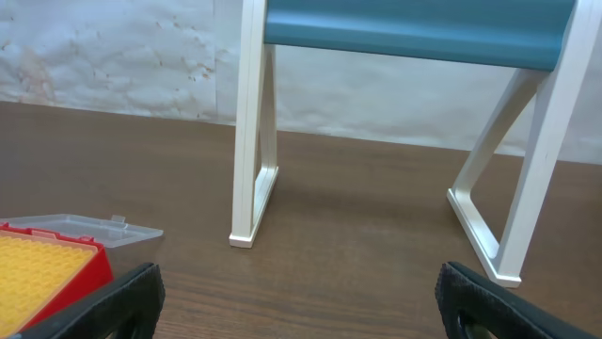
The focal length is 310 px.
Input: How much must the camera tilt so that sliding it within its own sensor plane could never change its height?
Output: 60°
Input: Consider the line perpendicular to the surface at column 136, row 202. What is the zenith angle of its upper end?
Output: 0°
